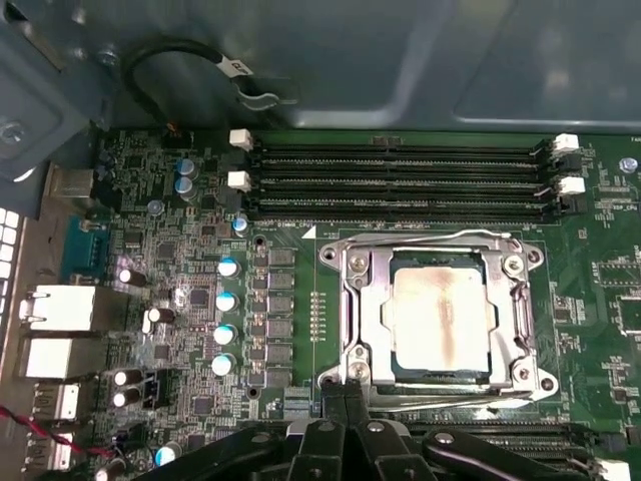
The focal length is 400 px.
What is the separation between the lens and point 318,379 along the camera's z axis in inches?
6.65

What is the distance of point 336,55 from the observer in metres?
0.15

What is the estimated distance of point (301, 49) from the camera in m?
0.15

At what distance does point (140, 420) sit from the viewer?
165mm

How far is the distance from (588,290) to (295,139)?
0.501ft

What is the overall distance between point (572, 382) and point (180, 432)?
0.17 meters

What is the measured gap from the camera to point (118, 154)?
0.19m

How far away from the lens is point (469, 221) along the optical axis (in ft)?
0.60

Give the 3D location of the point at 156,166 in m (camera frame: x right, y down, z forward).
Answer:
(-0.078, -0.037, 0.190)

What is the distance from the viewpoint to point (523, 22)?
0.425 feet

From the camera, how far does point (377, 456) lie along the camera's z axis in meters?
0.10

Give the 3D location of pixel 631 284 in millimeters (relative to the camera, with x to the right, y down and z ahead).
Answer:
(144, 18, 180)

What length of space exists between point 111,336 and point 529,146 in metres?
0.21

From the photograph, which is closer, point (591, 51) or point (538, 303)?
point (591, 51)

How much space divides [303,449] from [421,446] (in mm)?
33

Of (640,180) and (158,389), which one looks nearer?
(158,389)

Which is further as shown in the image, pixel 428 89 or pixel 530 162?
pixel 530 162
